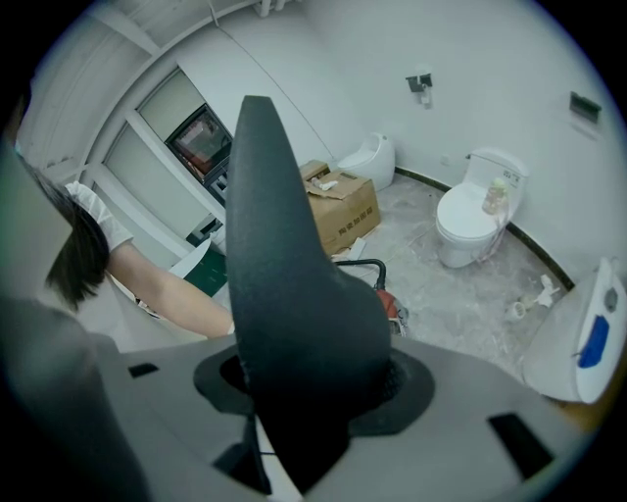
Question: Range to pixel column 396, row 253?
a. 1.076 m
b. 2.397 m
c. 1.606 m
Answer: a.

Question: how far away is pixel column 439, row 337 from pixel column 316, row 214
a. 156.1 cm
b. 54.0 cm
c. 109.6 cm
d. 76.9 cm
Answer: c.

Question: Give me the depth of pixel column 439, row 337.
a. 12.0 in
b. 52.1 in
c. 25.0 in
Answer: c.

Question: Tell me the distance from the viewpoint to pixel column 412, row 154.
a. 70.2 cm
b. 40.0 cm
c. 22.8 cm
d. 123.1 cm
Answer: d.

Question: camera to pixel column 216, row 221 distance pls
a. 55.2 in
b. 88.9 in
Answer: b.

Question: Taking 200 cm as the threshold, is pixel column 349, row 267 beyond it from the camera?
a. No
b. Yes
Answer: a.

